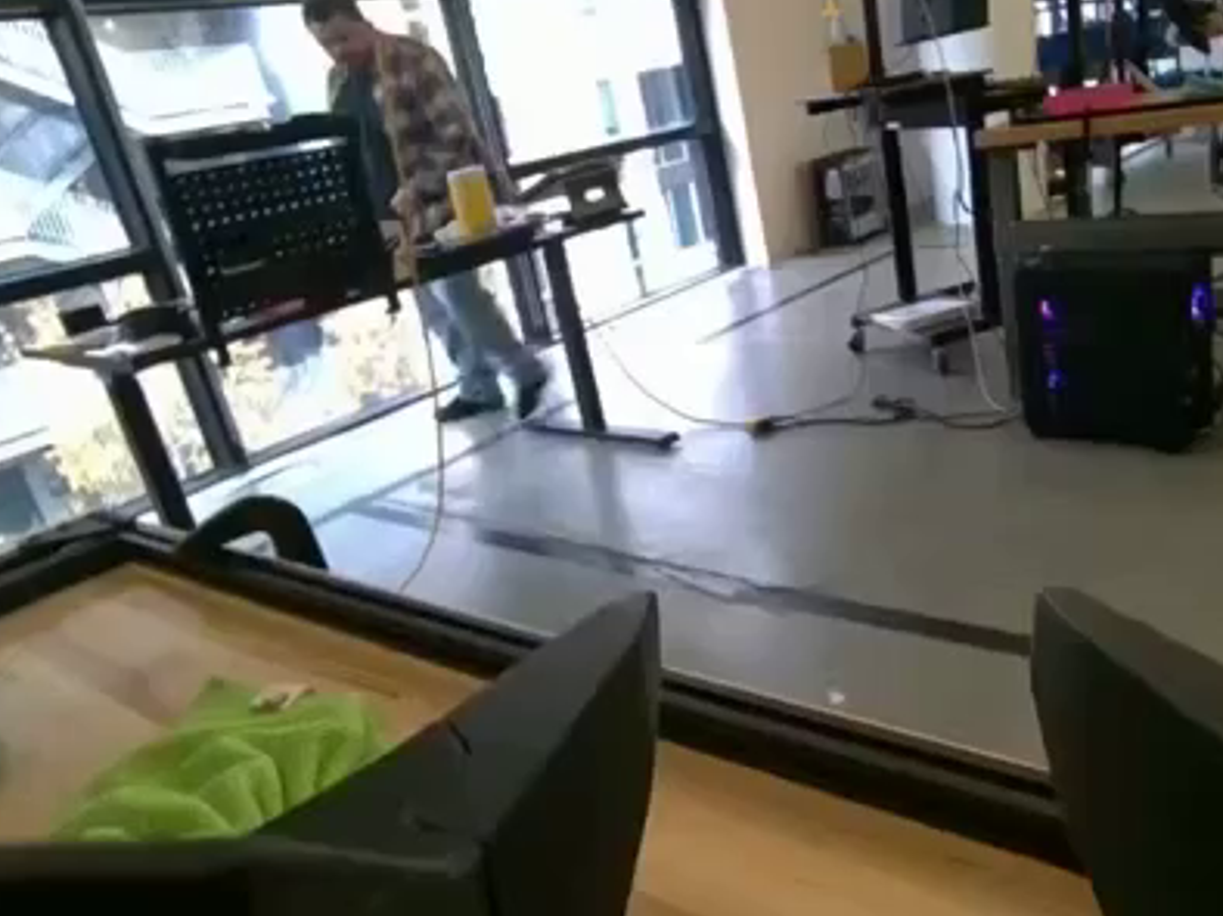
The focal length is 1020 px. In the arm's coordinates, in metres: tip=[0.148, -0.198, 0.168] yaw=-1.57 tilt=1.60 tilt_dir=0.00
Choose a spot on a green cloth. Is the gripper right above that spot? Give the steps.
Green cloth: at (252, 756)
Where the gripper would land: below the picture
Gap right in the picture ~ -0.231 m
Gap up in the picture ~ 0.228 m
Picture right, in the arm's axes = (cos(yaw), sin(yaw)) = (cos(-1.57), sin(-1.57)) = (0.001, -1.000)
Picture up, in the arm's axes = (-sin(yaw), cos(yaw)) = (1.000, 0.001)
Move = gap right * picture right + gap up * picture up = -0.231 * (0.001, -1.000) + 0.228 * (1.000, 0.001) = (0.228, 0.231) m
New position = tip + move = (0.148, -0.198) + (0.228, 0.231) = (0.376, 0.033) m
Distance to move = sqrt(0.228**2 + 0.231**2) = 0.325 m
Lined up (within 0.02 m)? 0.325 >= 0.02, so no
